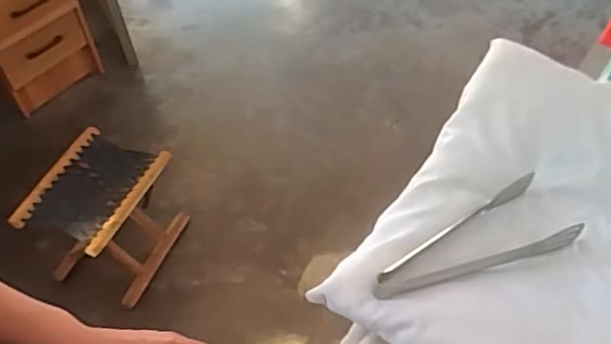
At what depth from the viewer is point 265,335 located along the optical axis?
61.39 inches

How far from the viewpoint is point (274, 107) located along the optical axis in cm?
214.6

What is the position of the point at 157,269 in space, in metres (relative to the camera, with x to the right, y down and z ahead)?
(-0.432, 0.287, 1.741)

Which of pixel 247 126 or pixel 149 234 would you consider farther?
pixel 247 126

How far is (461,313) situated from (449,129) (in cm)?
24.7

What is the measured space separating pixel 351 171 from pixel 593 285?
1.32 m

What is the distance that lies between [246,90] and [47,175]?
2.795 feet

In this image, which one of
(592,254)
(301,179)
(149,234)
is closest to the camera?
(592,254)

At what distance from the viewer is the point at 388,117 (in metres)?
2.02

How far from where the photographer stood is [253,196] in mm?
1886

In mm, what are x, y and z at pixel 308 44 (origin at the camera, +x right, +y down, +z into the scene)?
(13, -508, 2329)

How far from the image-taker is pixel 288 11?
8.333 feet

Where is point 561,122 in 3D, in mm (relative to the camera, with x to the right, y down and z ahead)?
(308, -59, 683)

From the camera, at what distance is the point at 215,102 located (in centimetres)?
217.1

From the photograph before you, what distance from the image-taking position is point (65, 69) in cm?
209.2

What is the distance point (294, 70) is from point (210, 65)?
0.33 m

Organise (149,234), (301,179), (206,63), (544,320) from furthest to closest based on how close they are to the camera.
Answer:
1. (206,63)
2. (301,179)
3. (149,234)
4. (544,320)

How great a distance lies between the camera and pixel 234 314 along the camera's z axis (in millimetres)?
1622

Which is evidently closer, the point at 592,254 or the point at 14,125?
the point at 592,254

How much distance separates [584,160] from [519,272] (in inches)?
6.77

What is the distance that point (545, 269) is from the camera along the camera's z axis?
0.59 metres

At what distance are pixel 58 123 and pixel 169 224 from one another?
0.64 meters
